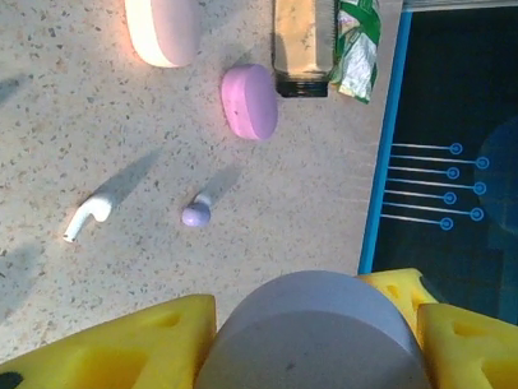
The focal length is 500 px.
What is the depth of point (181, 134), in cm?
33.7
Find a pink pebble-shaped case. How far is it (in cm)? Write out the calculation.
Pixel: (248, 100)
Endpoints: (245, 65), (254, 139)
Size in the image = √((254 − 245)² + (139 − 65)²) = 75 px
True size ≈ 5.5 cm
Depth = focal length × true size / size in the image = 500 × 5.5 / 75 = 36.7 cm
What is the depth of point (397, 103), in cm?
77.9
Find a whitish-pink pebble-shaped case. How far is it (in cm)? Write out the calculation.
Pixel: (162, 14)
Endpoints: (126, 24), (195, 10)
Size in the image = √((195 − 126)² + (24 − 10)²) = 70 px
True size ≈ 4.2 cm
Depth = focal length × true size / size in the image = 500 × 4.2 / 70 = 30.0 cm
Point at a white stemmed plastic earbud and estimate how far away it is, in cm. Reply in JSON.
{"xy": [86, 212], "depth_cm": 26.5}
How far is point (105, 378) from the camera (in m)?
0.069
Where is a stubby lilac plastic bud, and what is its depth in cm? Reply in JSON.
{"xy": [197, 212], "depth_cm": 33.7}
